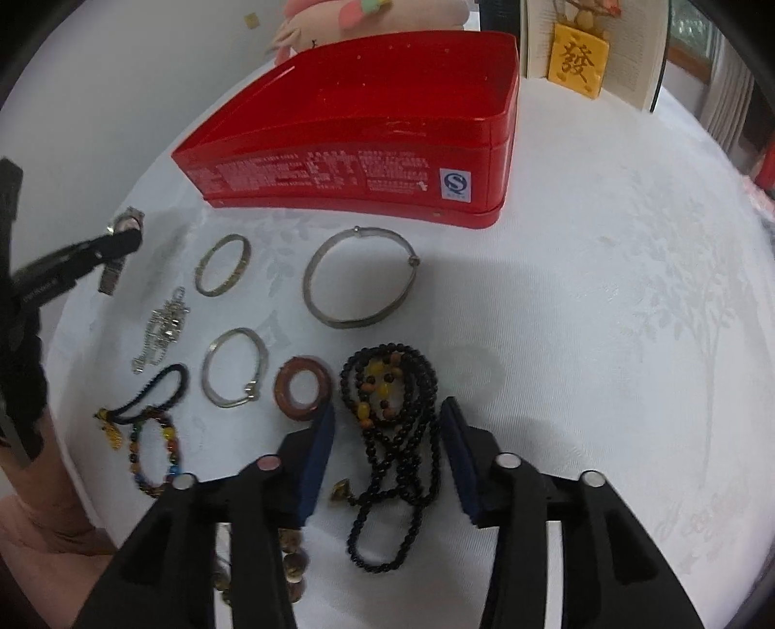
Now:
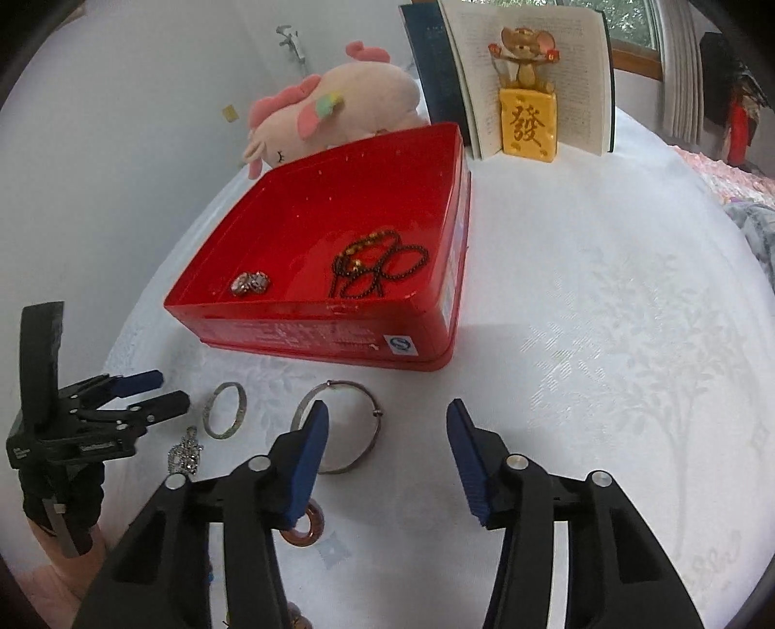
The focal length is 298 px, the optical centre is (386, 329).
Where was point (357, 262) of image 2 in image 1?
hidden
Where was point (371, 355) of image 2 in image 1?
[414, 200]
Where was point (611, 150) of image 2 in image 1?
[651, 110]
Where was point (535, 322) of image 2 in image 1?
[581, 209]
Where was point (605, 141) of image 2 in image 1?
[647, 100]
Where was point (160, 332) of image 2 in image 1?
[156, 207]
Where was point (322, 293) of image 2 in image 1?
hidden
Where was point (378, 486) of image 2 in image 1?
[408, 341]
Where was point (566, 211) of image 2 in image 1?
[608, 137]
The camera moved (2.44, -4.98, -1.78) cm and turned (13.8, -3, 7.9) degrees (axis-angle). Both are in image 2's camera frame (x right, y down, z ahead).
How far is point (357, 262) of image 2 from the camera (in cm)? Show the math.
Match in image 1: hidden, so can't triangulate
Depth by eye ≈ 24.4 cm
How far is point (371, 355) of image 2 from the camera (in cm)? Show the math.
Match in image 1: (414, 200)
Lens distortion: too large to triangulate
Depth by eye ≈ 17.6 cm
